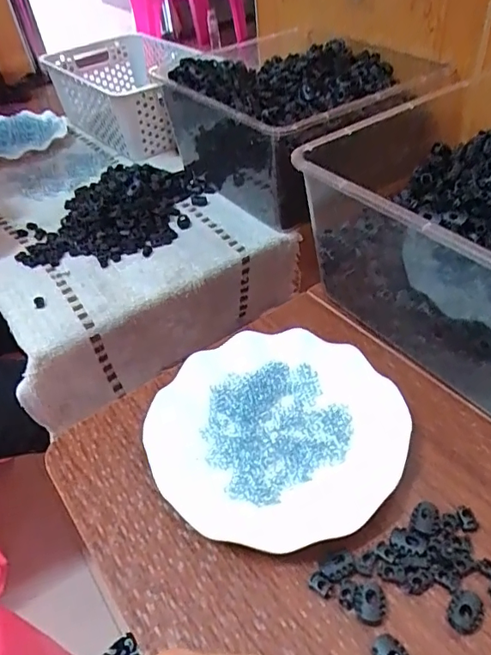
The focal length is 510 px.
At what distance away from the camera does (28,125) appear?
0.794 meters

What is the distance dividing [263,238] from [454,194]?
22.8 centimetres

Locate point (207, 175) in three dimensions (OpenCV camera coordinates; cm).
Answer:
(-5.3, -21.1, 70.7)

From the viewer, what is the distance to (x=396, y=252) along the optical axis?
46.5 centimetres

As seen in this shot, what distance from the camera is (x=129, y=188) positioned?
642 millimetres

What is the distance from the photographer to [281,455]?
37.1 cm

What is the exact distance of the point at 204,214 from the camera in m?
0.672

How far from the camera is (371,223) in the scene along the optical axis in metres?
0.476

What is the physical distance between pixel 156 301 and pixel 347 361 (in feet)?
0.803

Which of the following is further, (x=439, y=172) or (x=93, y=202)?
(x=93, y=202)

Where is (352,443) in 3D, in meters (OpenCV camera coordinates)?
(0.079, 0.086, 0.375)

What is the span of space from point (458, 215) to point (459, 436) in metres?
0.210

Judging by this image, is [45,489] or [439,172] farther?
[45,489]

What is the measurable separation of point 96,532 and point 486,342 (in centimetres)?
29.8

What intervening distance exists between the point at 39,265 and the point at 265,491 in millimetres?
417

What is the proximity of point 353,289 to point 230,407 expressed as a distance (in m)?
0.155

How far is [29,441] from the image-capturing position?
2.005 ft

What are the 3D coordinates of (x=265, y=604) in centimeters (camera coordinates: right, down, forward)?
(1.2, 17.0, 31.2)

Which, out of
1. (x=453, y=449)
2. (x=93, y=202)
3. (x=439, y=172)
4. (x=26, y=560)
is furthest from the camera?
(x=26, y=560)

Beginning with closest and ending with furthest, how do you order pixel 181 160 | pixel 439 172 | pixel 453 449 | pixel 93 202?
pixel 453 449, pixel 439 172, pixel 93 202, pixel 181 160

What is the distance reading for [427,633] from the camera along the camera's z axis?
0.293 meters

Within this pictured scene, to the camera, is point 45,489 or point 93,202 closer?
point 93,202

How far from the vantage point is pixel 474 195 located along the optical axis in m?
0.473
